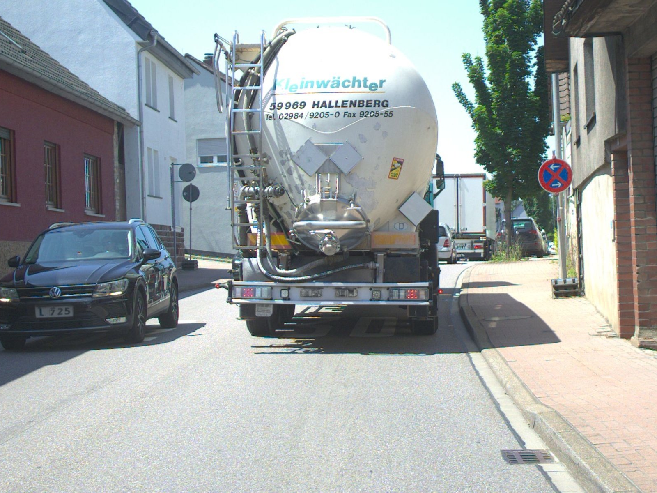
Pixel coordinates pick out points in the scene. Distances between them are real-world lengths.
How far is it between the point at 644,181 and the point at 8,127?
50.6 feet

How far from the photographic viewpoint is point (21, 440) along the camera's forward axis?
9.88 meters

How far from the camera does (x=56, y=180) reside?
30396 millimetres

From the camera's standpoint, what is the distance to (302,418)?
10.8 metres

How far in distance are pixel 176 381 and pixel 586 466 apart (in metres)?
5.95

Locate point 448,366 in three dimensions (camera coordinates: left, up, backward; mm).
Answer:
(-1261, -1251, -14821)

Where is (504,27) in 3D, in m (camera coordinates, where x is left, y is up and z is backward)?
(-5.71, 7.05, -45.63)

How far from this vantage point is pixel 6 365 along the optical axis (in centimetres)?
1607

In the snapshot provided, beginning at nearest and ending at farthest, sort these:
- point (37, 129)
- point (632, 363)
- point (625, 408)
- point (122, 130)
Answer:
1. point (625, 408)
2. point (632, 363)
3. point (37, 129)
4. point (122, 130)

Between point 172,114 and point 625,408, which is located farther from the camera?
point 172,114

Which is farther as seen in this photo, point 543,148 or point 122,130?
point 543,148

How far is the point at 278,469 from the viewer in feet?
28.5

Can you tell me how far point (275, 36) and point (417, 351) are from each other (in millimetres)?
4002

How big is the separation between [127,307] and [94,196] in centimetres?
1649

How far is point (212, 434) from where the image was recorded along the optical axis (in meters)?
10.0

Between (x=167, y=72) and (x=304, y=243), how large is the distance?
98.0 feet

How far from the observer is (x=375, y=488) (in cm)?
813

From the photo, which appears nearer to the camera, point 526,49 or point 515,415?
point 515,415

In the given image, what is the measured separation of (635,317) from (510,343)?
150 cm

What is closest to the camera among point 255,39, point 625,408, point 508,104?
point 625,408

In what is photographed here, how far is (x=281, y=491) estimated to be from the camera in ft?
26.2

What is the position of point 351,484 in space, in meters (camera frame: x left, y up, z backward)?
(-0.13, -1.37, -8.15)

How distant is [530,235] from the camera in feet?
180
